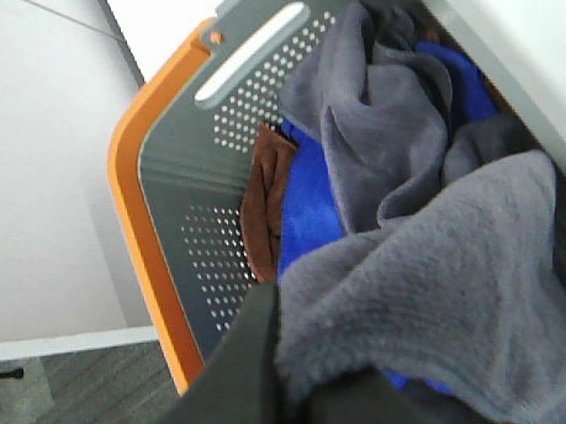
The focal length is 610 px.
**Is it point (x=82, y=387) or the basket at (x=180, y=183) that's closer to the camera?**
It looks like the basket at (x=180, y=183) is nearer.

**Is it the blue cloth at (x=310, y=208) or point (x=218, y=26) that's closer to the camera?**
It looks like point (x=218, y=26) is nearer.

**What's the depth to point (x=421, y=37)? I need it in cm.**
The depth is 46.2cm.

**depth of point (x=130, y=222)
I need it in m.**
0.458m, roughly.

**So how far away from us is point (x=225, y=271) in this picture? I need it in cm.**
50.2cm from the camera.

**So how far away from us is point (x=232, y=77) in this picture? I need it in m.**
0.470m from the camera.

